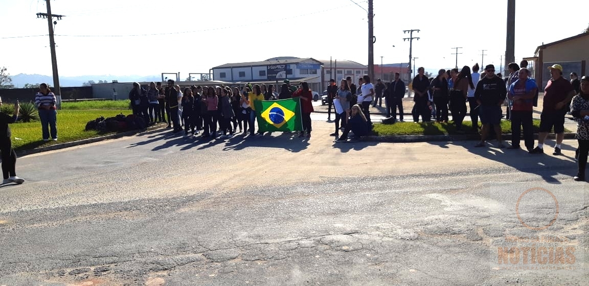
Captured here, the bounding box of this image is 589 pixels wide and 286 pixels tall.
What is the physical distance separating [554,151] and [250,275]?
7.86 meters

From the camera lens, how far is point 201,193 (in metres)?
7.85

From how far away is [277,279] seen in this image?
14.6 ft

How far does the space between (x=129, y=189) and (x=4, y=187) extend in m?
2.55

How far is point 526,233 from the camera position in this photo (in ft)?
17.7

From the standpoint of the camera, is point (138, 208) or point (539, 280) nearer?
point (539, 280)

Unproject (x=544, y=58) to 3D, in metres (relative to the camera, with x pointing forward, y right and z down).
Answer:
(36.28, 18.45, -6.20)

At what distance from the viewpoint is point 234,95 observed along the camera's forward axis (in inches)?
661

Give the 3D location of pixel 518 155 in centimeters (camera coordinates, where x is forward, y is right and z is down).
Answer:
(1005, 458, 26)

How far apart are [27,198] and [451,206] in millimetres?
6571

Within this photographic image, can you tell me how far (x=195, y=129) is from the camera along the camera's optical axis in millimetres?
19547

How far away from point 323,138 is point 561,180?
7730 mm

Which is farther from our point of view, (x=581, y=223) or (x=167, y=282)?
(x=581, y=223)

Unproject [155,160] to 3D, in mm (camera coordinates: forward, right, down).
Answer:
(11750, -3326, 409)

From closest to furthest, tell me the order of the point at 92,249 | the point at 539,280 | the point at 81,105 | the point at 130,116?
the point at 539,280
the point at 92,249
the point at 130,116
the point at 81,105

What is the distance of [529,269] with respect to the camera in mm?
4543

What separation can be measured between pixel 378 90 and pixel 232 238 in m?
21.0

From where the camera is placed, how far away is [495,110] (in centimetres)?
1111

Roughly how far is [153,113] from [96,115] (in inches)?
181

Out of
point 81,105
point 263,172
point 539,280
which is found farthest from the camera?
point 81,105

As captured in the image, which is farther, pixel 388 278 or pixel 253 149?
pixel 253 149

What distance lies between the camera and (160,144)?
14.7 meters

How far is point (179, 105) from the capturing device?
18422 mm
